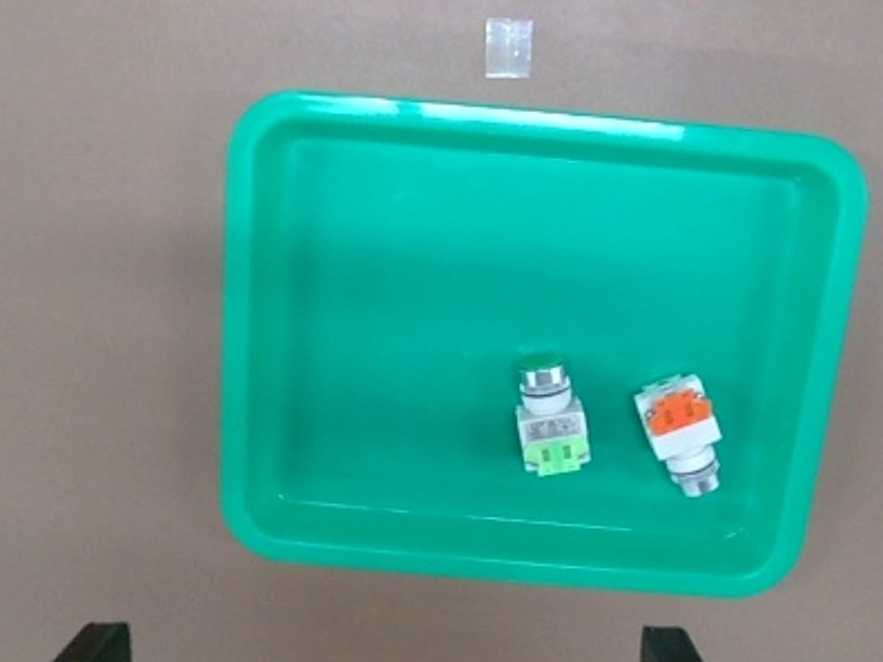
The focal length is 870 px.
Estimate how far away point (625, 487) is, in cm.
51.9
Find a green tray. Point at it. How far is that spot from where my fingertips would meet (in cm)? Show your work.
Where the fingertips would meet: at (389, 646), depth ≈ 16.4 cm
Green tray: at (415, 244), depth ≈ 48.5 cm
Ahead = object depth - fingertip depth = 48.5 - 16.4 = 32.1 cm
Right of the fingertips ≈ -0.5 cm
Down from the fingertips ≈ -10.4 cm
Total distance = √(ahead² + right² + down²) = √(32.1² + (-0.5)² + (-10.4)²) = 33.7 cm
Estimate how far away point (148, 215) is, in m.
0.486
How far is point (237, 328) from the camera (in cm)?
47.0
